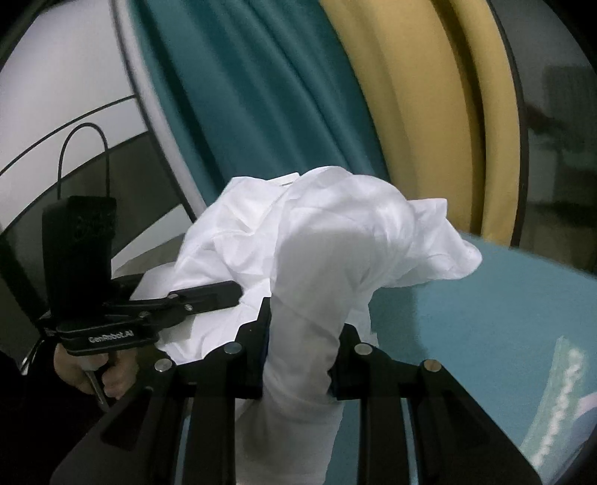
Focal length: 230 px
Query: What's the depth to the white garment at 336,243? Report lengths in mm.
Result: Around 99 millimetres
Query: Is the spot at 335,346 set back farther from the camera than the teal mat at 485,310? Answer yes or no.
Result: No
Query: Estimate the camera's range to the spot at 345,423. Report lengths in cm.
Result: Around 15.0 centimetres
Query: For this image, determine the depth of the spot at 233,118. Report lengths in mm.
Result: Around 468 millimetres
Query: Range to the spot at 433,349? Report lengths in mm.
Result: Around 175 millimetres
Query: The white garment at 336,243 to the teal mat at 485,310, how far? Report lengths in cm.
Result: Around 21.0 centimetres
